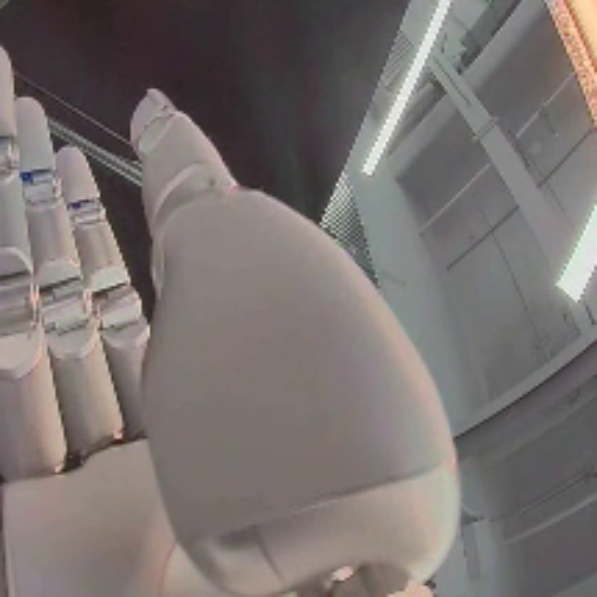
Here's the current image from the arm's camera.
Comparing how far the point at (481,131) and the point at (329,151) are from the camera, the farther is the point at (481,131).
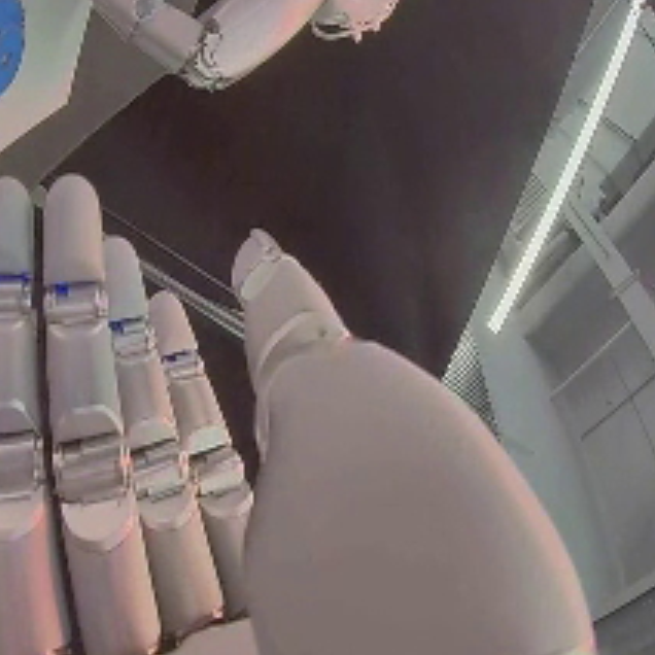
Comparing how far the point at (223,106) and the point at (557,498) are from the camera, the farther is the point at (557,498).
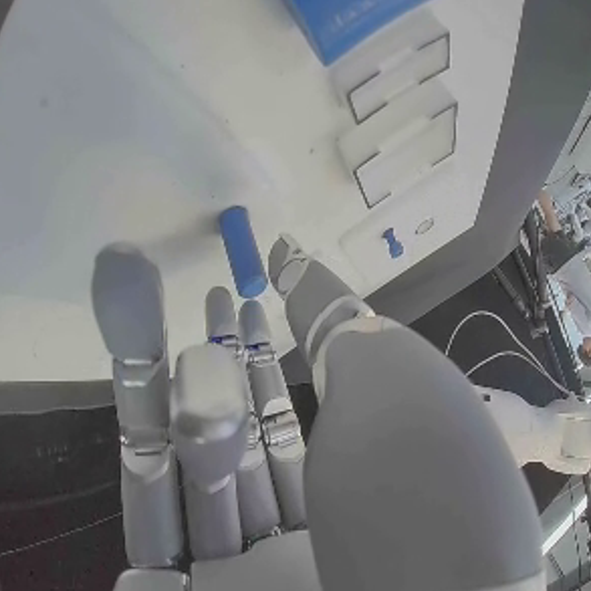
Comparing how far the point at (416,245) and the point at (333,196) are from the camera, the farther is the point at (416,245).
